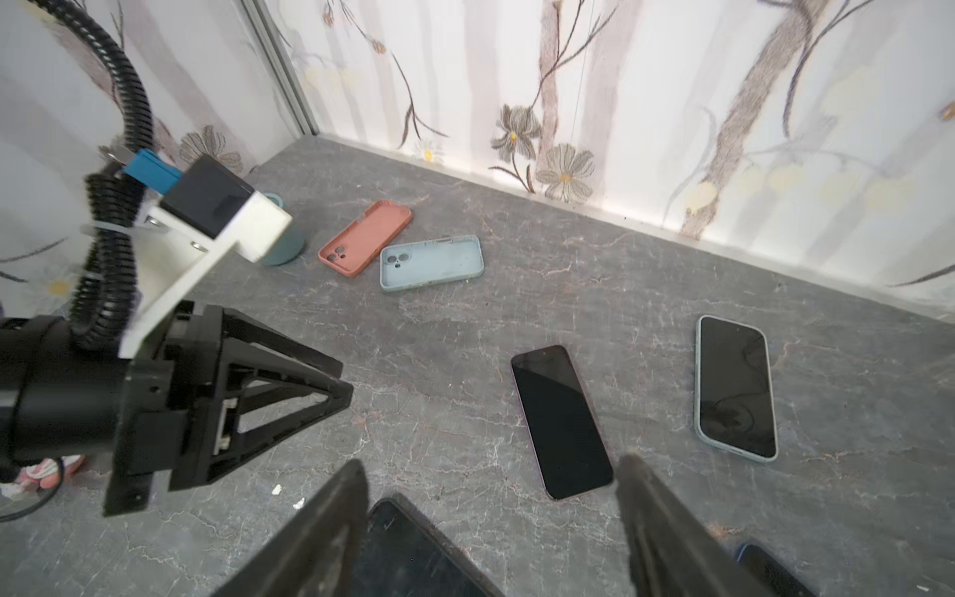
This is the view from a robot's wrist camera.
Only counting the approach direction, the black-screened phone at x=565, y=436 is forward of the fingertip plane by 18 cm.
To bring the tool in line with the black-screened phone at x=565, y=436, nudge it right.
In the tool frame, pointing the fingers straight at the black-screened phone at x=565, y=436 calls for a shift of 8 cm right and 20 cm down.
